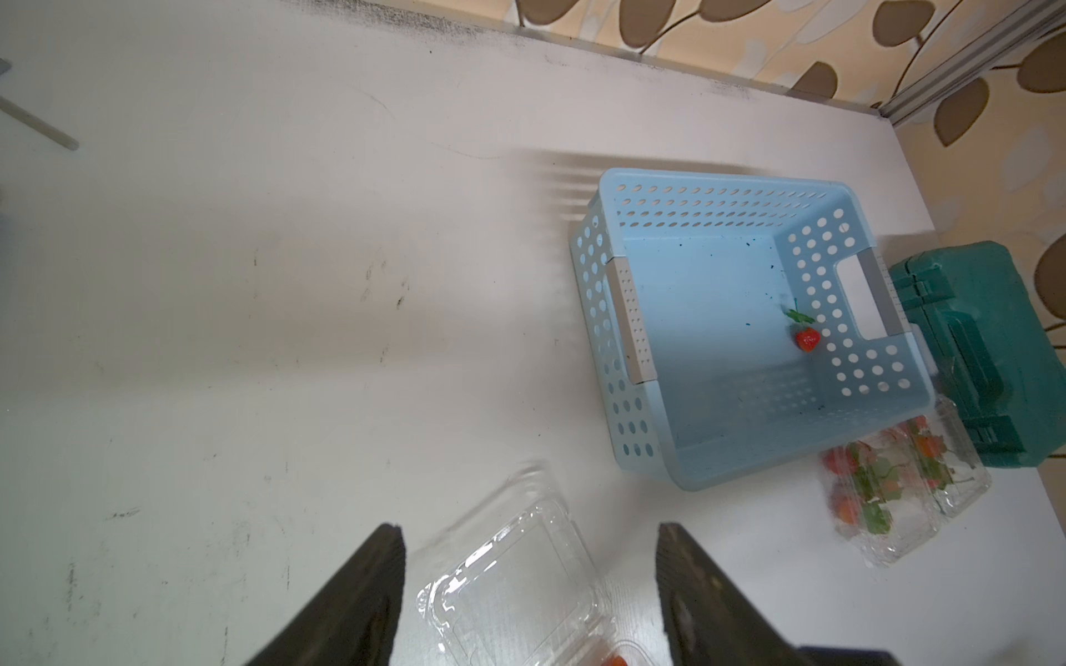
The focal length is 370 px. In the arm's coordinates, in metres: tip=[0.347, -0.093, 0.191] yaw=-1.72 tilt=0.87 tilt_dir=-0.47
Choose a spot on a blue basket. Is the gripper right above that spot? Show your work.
Blue basket: at (720, 179)
Going straight down, the gripper lands at: (442, 499)
Gap right in the picture: about 0.201 m
Gap up in the picture: about 0.232 m
Picture right, in the arm's axes = (cos(yaw), sin(yaw)) = (cos(-1.72), sin(-1.72)) = (-0.149, -0.989)
Picture up, in the arm's axes = (-sin(yaw), cos(yaw)) = (0.989, -0.149)
Move = gap right * picture right + gap up * picture up = 0.201 * (-0.149, -0.989) + 0.232 * (0.989, -0.149) = (0.199, -0.233) m
Target = tip + move = (0.347, -0.093) + (0.199, -0.233) = (0.546, -0.326) m
Distance to move = sqrt(0.199^2 + (-0.233)^2) = 0.306 m
Lined up (within 0.02 m)? 0.306 >= 0.02, so no
